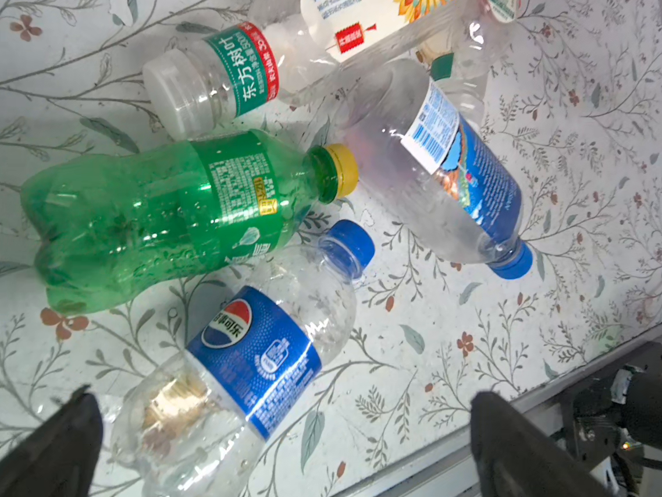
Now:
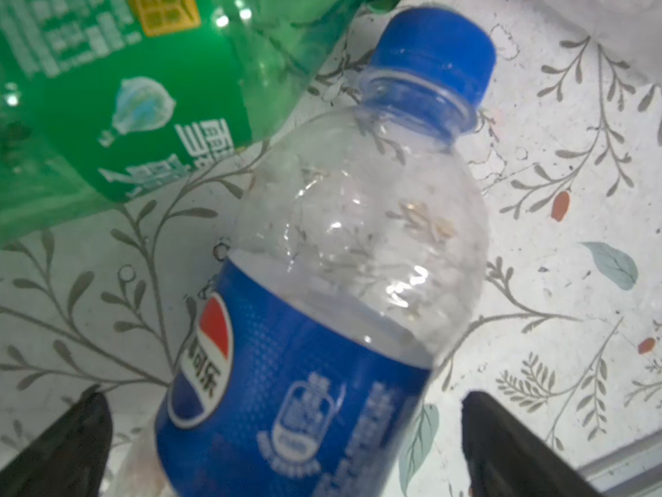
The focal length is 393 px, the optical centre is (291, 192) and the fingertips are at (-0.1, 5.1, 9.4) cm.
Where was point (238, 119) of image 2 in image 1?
[274, 244]
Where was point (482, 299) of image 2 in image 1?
[350, 348]
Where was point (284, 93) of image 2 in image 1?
[289, 233]
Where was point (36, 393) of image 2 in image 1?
[106, 382]
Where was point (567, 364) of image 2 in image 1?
[390, 394]
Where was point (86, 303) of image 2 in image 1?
[147, 327]
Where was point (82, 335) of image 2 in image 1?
[140, 347]
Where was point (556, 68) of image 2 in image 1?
[389, 234]
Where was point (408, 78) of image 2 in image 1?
[341, 245]
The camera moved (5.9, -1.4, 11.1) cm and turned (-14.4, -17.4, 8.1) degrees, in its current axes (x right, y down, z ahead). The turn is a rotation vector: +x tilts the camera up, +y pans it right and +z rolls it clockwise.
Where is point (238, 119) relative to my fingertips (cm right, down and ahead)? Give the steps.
Match in image 1: (274, 244)
Lens distortion: small
Corrected for the turn = (274, 244) rotated by (14.4, 17.4, -8.1) degrees = (397, 138)
Disparity in x = 397 - 238 = 159 px
Pixels from centre = 397 - 291 = 106 px
Depth = (focal length * move right - pixels from centre * move ahead) / disparity = (393 * 5.9 - 106 * 11.1) / 159 = (2318.7 - 1176.6) / 159 = 1142.1 / 159 = 7.2 cm
Right of the camera = (x - centre x) * depth / focal length = (238 - 291) * 7.2 / 393 = -1.0 cm
Down from the camera = (y - centre y) * depth / focal length = (119 - 192) * 7.2 / 393 = -1.3 cm
Offset = (right, down, depth) - fingertips = (-1.0, -1.3, 7.2) - (-0.1, 5.1, 9.4) = (-0.9, -6.4, -2.2) cm
Between the fingers? no
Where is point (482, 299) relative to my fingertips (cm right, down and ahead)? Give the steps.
Match in image 1: (350, 348)
Lens distortion: small, but non-square pixels can throw off triangulation
Depth ~ 14.2 cm
Right of the camera ~ 7.0 cm
Down from the camera ~ 3.7 cm
Offset = (right, down, depth) - fingertips = (7.0, 3.7, 14.2) - (-0.1, 5.1, 9.4) = (7.1, -1.4, 4.8) cm
Between the fingers? no
